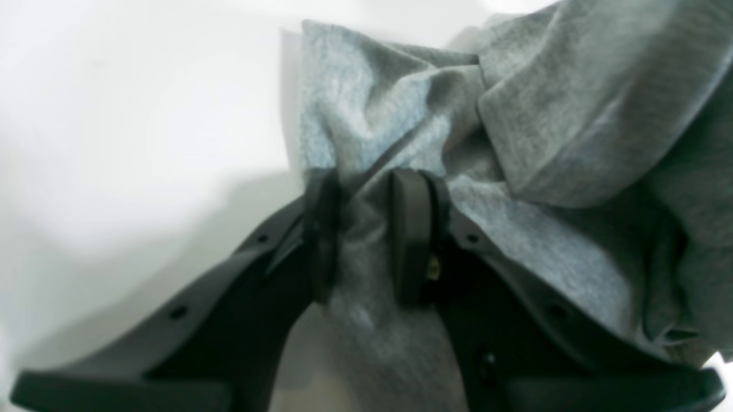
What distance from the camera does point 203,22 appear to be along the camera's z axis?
0.12 m

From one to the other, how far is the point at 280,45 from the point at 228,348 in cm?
11.8

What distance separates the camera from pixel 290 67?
12.9cm

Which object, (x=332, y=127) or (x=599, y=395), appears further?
(x=332, y=127)

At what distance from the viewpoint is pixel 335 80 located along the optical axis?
109 millimetres

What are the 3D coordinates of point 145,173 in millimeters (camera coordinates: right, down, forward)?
(-78, -12, 106)

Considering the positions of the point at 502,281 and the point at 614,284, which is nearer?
the point at 502,281

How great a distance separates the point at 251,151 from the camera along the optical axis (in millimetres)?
118

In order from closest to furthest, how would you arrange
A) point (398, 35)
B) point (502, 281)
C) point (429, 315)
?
point (502, 281)
point (429, 315)
point (398, 35)

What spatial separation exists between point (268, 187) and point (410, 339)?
0.241ft

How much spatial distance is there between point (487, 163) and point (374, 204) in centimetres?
4.9

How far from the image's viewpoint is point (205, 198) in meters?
0.11

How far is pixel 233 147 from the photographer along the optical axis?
11.7cm

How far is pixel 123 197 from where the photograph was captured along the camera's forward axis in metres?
0.10

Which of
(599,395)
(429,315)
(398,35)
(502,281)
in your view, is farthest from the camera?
(398,35)

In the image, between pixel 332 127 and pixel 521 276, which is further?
pixel 332 127

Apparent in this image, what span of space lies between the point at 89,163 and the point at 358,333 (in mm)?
104

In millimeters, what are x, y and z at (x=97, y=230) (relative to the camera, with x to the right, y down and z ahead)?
(-88, 7, 99)

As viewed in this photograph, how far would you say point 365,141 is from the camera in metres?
0.10

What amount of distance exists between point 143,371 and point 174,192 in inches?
3.05

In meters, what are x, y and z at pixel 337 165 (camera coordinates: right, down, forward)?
(-0.012, -0.015, 0.107)

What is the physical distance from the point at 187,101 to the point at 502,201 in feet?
0.40

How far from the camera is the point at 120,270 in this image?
0.10 m
